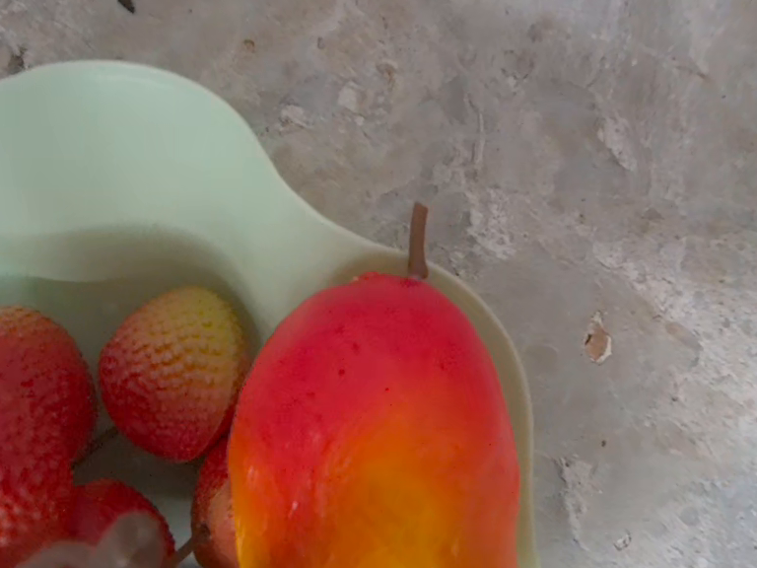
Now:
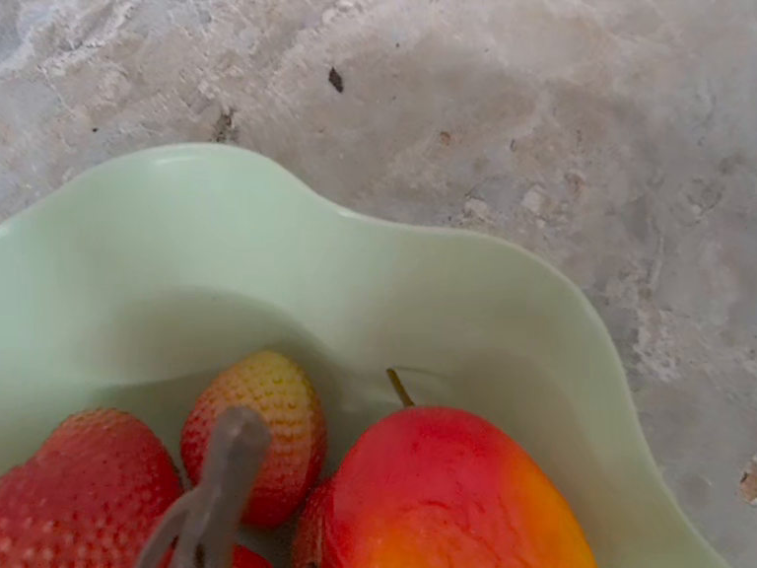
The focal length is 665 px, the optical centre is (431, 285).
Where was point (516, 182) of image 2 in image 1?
[329, 81]
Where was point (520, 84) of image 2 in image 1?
out of view
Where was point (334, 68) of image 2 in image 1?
out of view
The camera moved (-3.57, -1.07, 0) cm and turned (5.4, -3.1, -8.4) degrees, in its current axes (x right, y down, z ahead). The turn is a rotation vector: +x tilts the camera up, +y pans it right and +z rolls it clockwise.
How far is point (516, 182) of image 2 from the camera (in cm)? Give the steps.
In image 1: (329, 81)
Lens distortion: small, but non-square pixels can throw off triangulation
Depth by eye: about 18.8 cm
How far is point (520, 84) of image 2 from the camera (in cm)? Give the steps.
In image 1: out of view, so can't triangulate
Depth by eye: about 18.9 cm
